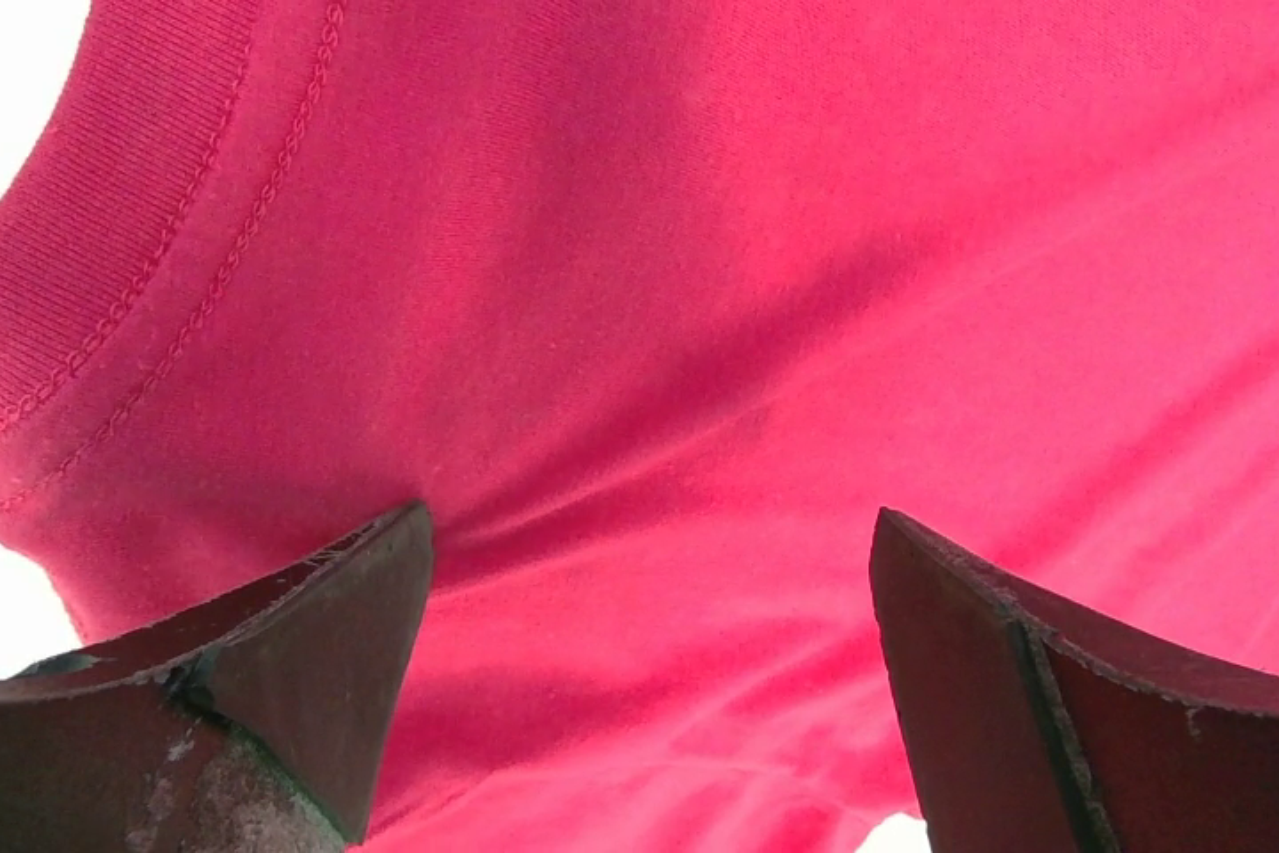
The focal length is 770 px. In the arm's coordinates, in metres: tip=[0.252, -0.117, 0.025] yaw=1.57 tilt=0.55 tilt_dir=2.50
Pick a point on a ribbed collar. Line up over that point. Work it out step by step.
Ribbed collar: at (82, 269)
Spot straight below the gripper: (625, 492)
Gap right in the picture ≈ -0.083 m
Gap up in the picture ≈ 0.052 m
Picture right, in the arm's axes = (cos(yaw), sin(yaw)) = (cos(1.57), sin(1.57)) = (0.001, 1.000)
Picture up, in the arm's axes = (-sin(yaw), cos(yaw)) = (-1.000, 0.001)
Move = gap right · picture right + gap up · picture up = -0.083 · (0.001, 1.000) + 0.052 · (-1.000, 0.001) = (-0.052, -0.083) m
New position = tip + move = (0.252, -0.117) + (-0.052, -0.083) = (0.200, -0.200) m
Length of the move = √((-0.052)² + (-0.083)²) = 0.098 m
Lined up before the move (within 0.02 m)? 0.098 ≥ 0.02, so no
